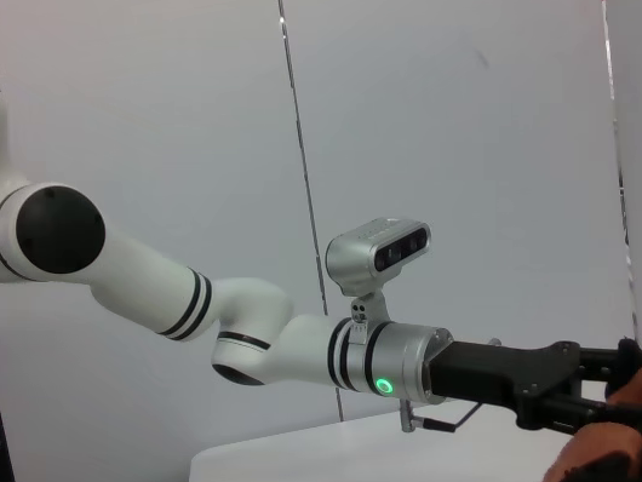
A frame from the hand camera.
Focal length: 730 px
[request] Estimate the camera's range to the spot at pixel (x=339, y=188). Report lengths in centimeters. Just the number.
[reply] 89.4
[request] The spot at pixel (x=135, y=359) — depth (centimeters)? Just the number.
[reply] 88.2
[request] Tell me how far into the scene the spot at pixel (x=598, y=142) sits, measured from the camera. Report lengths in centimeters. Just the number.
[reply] 93.6
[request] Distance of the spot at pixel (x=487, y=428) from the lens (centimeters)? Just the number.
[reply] 82.7
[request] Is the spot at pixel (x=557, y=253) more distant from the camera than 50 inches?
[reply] no
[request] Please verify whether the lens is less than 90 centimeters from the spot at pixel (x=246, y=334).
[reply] yes
